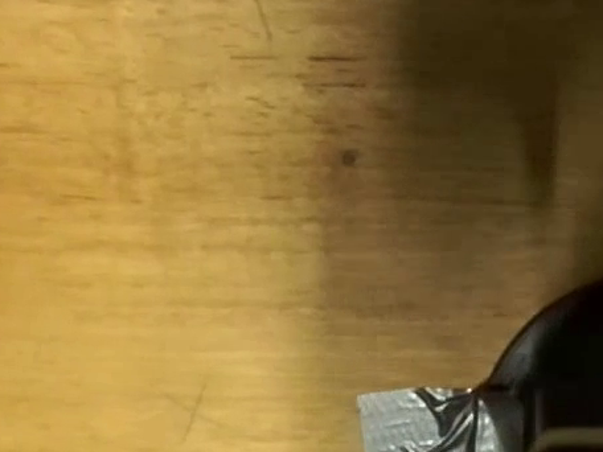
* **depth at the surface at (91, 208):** 25.9 centimeters
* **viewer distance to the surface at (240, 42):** 24.1 centimeters
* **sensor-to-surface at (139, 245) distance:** 26.0 centimeters
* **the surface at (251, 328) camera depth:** 26.1 centimeters
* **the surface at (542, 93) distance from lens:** 23.1 centimeters
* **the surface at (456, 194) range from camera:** 24.2 centimeters
